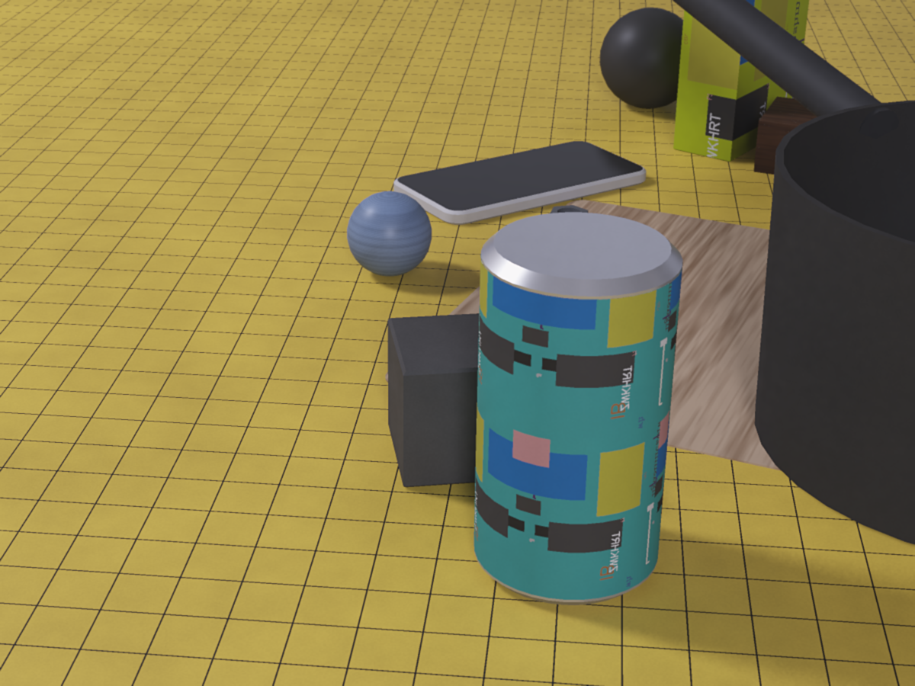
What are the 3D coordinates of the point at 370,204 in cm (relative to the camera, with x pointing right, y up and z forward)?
(-4.3, 6.8, 77.1)

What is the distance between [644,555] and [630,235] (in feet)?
0.363

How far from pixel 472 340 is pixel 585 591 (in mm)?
122

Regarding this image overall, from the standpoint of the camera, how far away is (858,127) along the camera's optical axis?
673 millimetres

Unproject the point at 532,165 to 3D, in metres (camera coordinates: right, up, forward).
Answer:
(0.044, 0.105, 0.922)

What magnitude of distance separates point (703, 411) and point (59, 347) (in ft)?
0.957

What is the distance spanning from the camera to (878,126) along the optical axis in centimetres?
67.7

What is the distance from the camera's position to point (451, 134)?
999 millimetres

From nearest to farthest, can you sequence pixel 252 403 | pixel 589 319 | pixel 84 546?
pixel 589 319 → pixel 84 546 → pixel 252 403

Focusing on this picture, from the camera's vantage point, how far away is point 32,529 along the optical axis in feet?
1.883

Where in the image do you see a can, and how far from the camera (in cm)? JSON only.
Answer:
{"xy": [573, 404], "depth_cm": 49.8}

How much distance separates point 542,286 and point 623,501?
0.083m

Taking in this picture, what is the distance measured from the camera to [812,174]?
0.663 m

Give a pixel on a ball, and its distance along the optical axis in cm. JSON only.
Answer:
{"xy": [643, 57], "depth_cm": 101.3}

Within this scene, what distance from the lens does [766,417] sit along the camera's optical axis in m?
0.629

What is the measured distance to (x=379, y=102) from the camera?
105.9 centimetres

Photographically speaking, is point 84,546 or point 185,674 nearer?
point 185,674

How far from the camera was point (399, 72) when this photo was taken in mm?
1125

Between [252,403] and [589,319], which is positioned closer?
[589,319]
